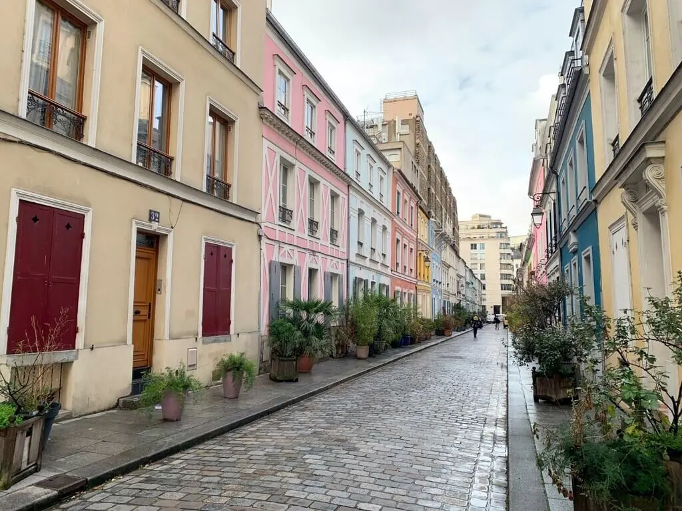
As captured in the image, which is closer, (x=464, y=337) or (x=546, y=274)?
(x=546, y=274)

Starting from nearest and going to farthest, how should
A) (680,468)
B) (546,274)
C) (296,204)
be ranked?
(680,468)
(296,204)
(546,274)

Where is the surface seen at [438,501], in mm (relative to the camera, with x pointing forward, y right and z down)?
(4656, 921, 2322)

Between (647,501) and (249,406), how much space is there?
22.0ft

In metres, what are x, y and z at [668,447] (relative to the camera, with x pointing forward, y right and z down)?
(3.30, 2.19, 1.29)

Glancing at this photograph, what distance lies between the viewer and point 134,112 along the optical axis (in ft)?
29.1

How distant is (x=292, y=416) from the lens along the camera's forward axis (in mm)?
8406

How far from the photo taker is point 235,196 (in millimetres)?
12094

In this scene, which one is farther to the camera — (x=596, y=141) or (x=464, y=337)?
(x=464, y=337)

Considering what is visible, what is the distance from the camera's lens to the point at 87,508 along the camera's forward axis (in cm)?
448

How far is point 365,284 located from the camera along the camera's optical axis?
74.9 ft

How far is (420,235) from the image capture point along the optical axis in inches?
1452

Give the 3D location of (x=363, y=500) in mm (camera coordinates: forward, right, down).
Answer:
(4605, 208, 2284)

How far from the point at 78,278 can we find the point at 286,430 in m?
3.96

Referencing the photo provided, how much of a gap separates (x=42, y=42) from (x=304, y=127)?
938 cm

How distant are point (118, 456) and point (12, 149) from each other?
4.27 metres

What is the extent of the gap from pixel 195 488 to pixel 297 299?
8974mm

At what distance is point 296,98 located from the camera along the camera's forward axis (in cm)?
1573

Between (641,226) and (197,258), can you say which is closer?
(641,226)

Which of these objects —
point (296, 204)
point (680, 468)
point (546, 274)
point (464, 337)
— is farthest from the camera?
point (464, 337)

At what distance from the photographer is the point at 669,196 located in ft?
19.5

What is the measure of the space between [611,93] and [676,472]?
8553 millimetres

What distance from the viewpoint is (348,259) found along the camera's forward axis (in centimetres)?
2039
